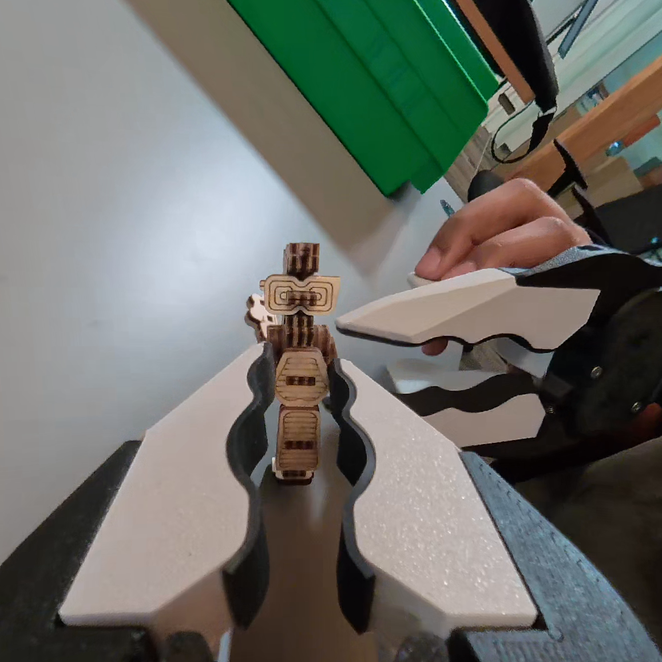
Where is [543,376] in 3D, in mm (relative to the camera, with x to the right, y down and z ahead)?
(99, 24, 219)

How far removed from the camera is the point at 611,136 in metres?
2.517

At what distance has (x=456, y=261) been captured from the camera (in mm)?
209

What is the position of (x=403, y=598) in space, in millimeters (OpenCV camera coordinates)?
(11, 39, 62)

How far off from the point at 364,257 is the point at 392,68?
148 mm

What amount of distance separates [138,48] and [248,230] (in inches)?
4.63

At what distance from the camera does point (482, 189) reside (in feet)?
6.209

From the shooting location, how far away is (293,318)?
0.151 metres

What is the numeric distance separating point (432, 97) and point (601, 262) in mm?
251

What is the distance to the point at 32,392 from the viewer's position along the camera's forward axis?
0.133m

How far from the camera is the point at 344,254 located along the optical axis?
32.4 centimetres

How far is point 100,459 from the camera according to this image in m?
0.136

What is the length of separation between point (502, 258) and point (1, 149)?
19.6cm

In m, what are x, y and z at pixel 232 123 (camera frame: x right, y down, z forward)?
(-0.063, -0.125, 0.308)

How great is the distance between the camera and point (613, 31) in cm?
506.0

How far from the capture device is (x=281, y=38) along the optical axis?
1.315ft
